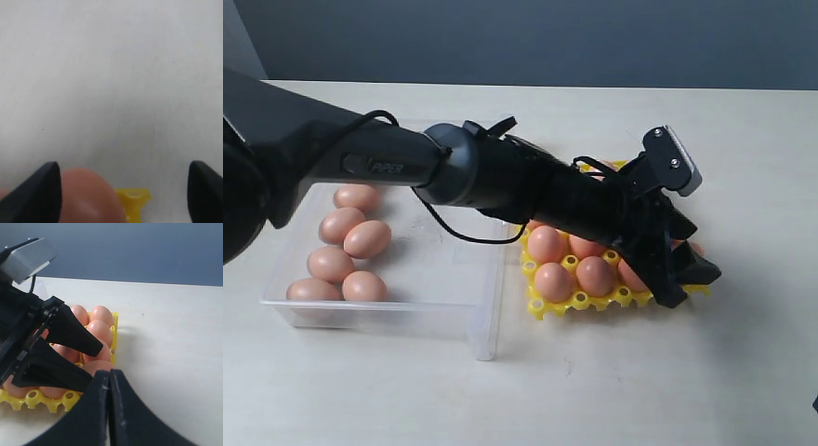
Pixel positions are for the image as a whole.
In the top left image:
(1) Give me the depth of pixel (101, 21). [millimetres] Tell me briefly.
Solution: That's 339mm.
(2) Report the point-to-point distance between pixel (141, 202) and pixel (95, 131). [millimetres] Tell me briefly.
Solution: Straight line: 73mm.
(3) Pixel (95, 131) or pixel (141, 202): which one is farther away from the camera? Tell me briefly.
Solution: Pixel (95, 131) is more distant.
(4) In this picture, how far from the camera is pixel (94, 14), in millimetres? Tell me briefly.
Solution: Close to 347mm.
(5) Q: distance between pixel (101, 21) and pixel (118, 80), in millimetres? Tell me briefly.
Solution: Around 100mm, point to point.
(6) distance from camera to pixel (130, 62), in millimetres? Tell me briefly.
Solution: Roughly 297mm.
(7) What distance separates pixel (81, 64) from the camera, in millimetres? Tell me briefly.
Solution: About 292mm from the camera.
